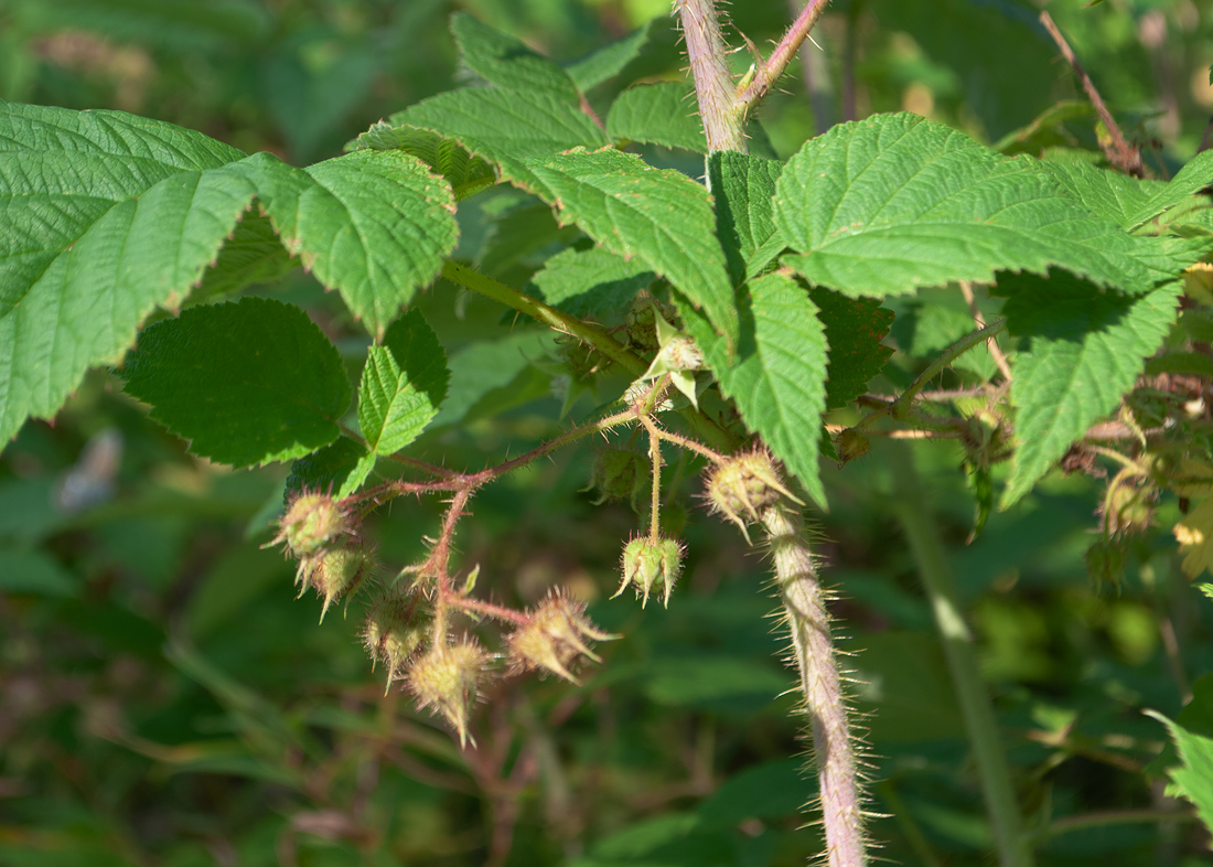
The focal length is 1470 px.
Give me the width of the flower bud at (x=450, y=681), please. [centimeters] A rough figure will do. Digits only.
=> 1
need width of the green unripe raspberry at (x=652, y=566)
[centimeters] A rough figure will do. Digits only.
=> 1
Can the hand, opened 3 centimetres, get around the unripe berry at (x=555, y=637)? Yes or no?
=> Yes.
